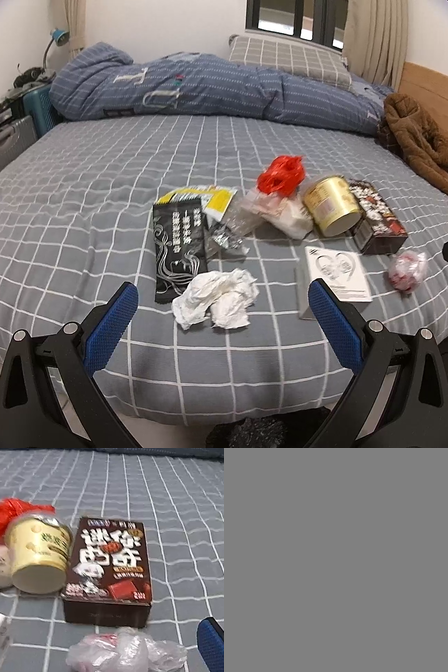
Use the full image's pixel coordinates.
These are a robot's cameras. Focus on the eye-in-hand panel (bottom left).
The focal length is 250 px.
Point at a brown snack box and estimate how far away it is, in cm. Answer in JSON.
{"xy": [109, 572], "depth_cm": 26.7}
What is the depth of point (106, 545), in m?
0.302
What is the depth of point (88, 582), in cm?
25.5
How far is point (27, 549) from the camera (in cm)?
26.3
